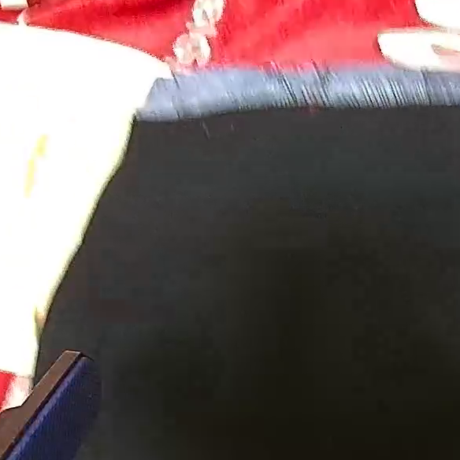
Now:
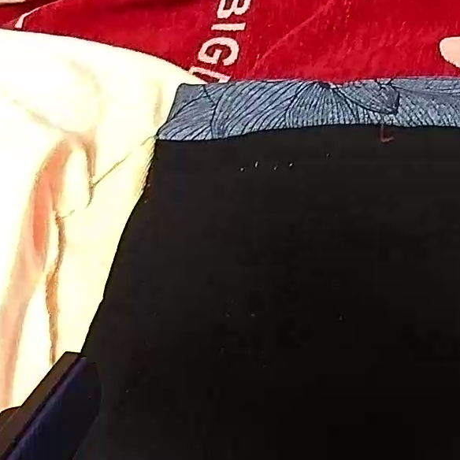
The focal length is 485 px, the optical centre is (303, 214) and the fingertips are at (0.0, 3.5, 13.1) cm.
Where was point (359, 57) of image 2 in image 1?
[310, 52]
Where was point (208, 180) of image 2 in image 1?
[176, 156]
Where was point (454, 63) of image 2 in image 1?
[392, 56]
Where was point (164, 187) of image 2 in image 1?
[138, 162]
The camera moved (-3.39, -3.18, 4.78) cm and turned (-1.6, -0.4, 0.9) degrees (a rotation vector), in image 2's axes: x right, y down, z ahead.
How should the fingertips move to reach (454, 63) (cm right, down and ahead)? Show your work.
Same point in image 1: (392, 56)
Lens distortion: too large to triangulate
Depth by eye ≈ 30.6 cm
Right of the camera ≈ 10.3 cm
Down from the camera ≈ -10.3 cm
Offset = (right, down, depth) - fingertips = (10.3, -10.3, 30.6) - (0.0, 3.5, 13.1) = (10.3, -13.8, 17.5) cm
Between the fingers? no
